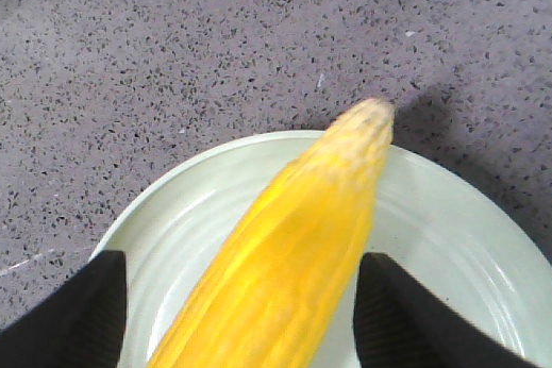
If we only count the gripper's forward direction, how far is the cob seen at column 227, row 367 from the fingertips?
approx. 2.2 centimeters

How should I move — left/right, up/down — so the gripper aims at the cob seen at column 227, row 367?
left 0.6 centimeters, down 4.2 centimeters

